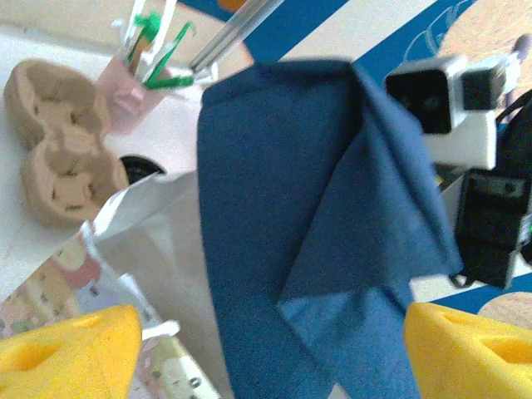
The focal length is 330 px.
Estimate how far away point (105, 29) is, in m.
0.607
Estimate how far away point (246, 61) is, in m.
0.812
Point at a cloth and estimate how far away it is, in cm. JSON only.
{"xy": [312, 276], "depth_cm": 13.6}
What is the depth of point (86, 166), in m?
0.419
